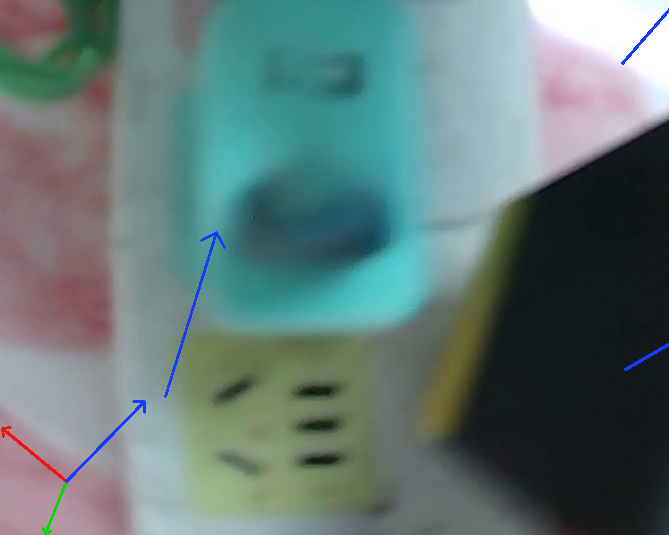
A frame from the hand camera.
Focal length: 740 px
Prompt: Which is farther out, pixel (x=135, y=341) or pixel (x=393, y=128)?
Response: Pixel (x=135, y=341).

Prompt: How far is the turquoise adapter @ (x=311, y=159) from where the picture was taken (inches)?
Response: Approx. 3.2 inches.

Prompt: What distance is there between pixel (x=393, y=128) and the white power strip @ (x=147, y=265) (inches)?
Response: Approx. 2.4 inches.

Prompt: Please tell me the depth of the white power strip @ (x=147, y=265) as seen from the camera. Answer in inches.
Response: Approx. 4.9 inches.

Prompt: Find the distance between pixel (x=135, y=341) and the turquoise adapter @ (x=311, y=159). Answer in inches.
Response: Approx. 2.4 inches.

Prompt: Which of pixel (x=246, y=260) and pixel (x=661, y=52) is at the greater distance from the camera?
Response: Pixel (x=661, y=52).

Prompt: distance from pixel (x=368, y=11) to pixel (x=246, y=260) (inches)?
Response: Approx. 1.3 inches.

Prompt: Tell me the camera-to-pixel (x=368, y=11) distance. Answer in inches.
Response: Approx. 3.2 inches.

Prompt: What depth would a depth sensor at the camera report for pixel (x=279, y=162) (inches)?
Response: Approx. 3.2 inches.

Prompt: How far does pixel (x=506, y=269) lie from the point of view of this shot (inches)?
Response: Approx. 3.6 inches.

